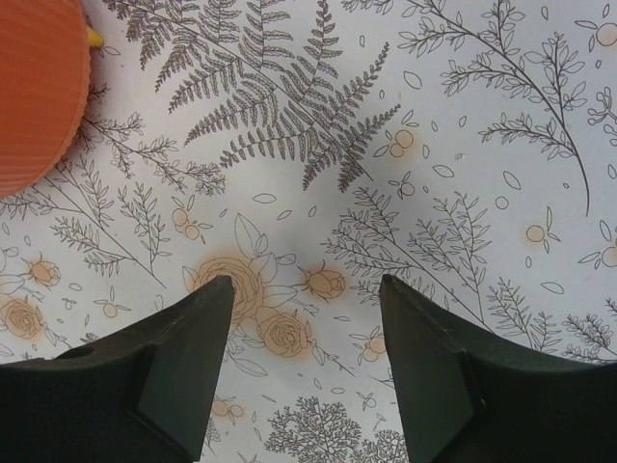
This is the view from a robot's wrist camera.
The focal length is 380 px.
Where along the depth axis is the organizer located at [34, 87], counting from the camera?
The depth of the organizer located at [34, 87] is 14.8 cm.

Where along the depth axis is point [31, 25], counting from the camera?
The depth of point [31, 25] is 14.2 cm.

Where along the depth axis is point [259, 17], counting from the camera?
The depth of point [259, 17] is 17.9 cm.

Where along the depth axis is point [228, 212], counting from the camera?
The depth of point [228, 212] is 20.3 cm.

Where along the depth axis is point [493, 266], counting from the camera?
The depth of point [493, 266] is 18.8 cm.

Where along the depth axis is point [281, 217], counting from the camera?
The depth of point [281, 217] is 19.9 cm.

